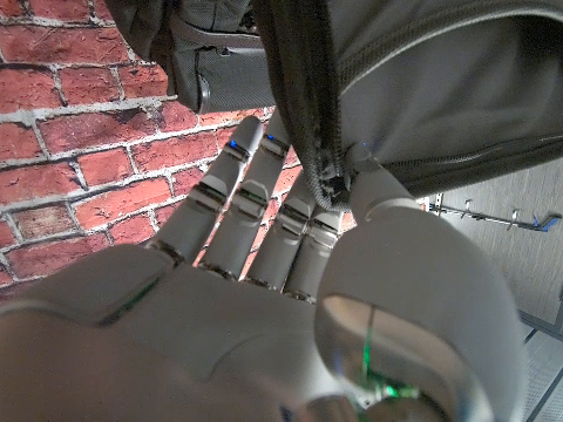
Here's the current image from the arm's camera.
<question>Is it the case that the point at (194, 25) lies farther from the camera than the point at (92, 22)?
(A) Yes
(B) No</question>
<answer>(B) No</answer>
<question>Estimate how far from the lens the point at (83, 206) is.
(A) 90.2 centimeters
(B) 53.2 centimeters</question>
<answer>(B) 53.2 centimeters</answer>
<question>What's the range from the camera to the point at (21, 87)?
(A) 72.5 centimeters
(B) 45.8 centimeters</question>
<answer>(B) 45.8 centimeters</answer>
<question>How much distance separates the camera from the point at (233, 22)?
(A) 38.5 centimeters
(B) 20.4 centimeters</question>
<answer>(B) 20.4 centimeters</answer>
<question>What's the straight distance from the point at (538, 170) over to the point at (194, 25)?
(A) 219.6 centimeters
(B) 54.8 centimeters
(C) 109.7 centimeters</question>
<answer>(A) 219.6 centimeters</answer>
<question>does the point at (541, 340) exceed 320 centimeters in distance from the camera
(A) Yes
(B) No</question>
<answer>(B) No</answer>
<question>How far into the scene is the point at (538, 170), counting from the camera?
(A) 159.3 centimeters
(B) 77.0 centimeters</question>
<answer>(A) 159.3 centimeters</answer>
